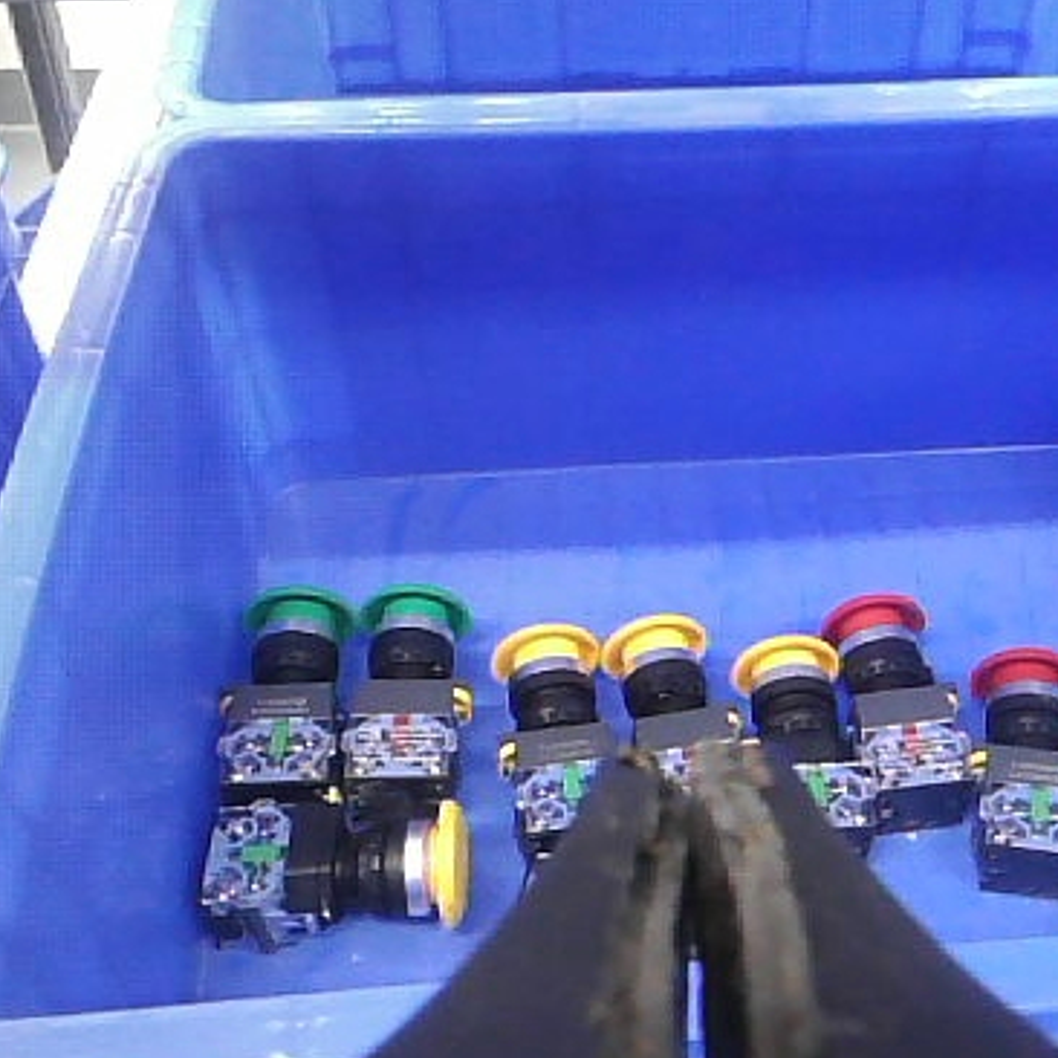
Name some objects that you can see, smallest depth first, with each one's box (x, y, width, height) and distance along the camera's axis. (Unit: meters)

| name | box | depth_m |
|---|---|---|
| black part with yellow cap | [335, 801, 136, 127] | 0.422 |
| black part with yellow cap | [491, 622, 128, 248] | 0.454 |
| black part with yellow cap | [731, 633, 122, 130] | 0.477 |
| black part with green cap | [246, 584, 110, 101] | 0.479 |
| black part with yellow cap | [601, 613, 139, 170] | 0.482 |
| black part with green cap | [361, 584, 110, 95] | 0.482 |

